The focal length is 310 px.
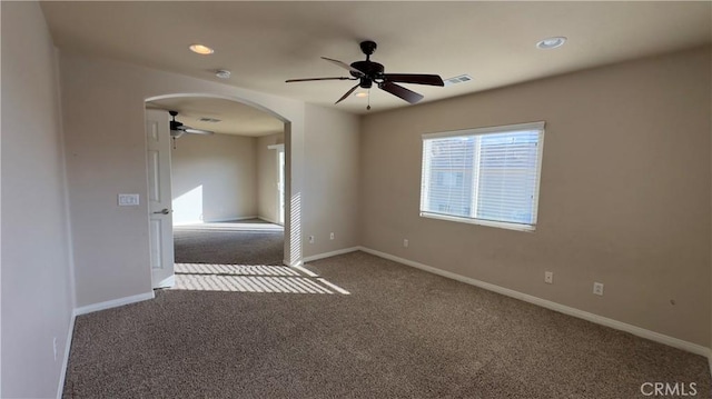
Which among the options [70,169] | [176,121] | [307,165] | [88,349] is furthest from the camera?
[176,121]

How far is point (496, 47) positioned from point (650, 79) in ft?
4.66

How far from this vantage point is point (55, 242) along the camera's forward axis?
225 centimetres

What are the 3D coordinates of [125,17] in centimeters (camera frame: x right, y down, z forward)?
(-160, -126, 212)

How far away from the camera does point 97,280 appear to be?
306 cm

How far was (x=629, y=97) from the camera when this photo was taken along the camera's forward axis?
277 cm

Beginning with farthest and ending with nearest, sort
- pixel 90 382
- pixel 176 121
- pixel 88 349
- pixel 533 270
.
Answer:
pixel 176 121 → pixel 533 270 → pixel 88 349 → pixel 90 382

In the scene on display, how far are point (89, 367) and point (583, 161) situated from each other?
456 cm

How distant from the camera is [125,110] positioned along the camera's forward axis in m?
3.09

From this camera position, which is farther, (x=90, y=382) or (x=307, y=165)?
(x=307, y=165)

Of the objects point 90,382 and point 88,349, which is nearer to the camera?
point 90,382

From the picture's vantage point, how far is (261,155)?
8.79 meters

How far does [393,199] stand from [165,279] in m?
3.33

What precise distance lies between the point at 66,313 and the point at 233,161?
6.47 metres

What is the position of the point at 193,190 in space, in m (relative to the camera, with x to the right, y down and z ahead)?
(-4.20, -0.23, 7.91)

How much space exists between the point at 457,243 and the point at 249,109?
388 cm

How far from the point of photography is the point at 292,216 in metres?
4.59

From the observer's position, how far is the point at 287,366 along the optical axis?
7.41 ft

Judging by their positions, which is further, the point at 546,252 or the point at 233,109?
the point at 233,109

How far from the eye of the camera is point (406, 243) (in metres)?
4.83

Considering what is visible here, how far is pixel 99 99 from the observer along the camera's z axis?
9.69 feet

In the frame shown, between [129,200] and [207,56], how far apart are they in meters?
1.69

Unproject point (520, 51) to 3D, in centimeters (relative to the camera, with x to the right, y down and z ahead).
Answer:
(139, -125, 259)
